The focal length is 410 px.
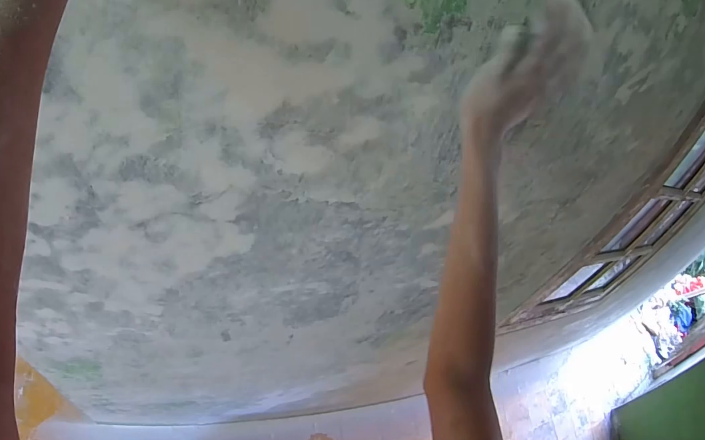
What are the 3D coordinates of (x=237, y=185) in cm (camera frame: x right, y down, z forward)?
(-12.1, -3.7, 42.2)

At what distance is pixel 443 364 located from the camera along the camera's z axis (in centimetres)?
39.0

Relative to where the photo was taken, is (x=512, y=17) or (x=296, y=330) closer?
(x=512, y=17)

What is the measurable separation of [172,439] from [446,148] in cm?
165.3

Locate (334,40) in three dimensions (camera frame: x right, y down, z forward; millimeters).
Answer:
(-8, -146, 314)

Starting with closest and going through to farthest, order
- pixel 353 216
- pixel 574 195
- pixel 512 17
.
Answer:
pixel 512 17
pixel 353 216
pixel 574 195

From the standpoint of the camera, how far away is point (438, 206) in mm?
559

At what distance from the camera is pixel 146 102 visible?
30.3cm

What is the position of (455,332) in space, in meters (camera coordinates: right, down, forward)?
(0.107, 0.109, 0.392)

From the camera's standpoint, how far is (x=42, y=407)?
1235mm

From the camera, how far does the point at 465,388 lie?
0.36m

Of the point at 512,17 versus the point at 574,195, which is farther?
the point at 574,195

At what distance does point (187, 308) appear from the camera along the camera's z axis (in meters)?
0.61

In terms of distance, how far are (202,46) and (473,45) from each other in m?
0.25

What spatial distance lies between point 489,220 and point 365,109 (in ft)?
0.55

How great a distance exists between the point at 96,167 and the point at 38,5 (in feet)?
0.78

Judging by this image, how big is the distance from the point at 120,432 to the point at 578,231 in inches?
69.48

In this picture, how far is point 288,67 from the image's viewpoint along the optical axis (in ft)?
1.06

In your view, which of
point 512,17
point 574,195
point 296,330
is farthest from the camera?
point 296,330

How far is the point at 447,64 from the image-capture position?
36.7 centimetres

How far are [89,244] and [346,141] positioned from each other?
0.33m

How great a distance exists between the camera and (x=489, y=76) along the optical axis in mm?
362

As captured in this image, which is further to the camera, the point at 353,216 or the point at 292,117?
the point at 353,216
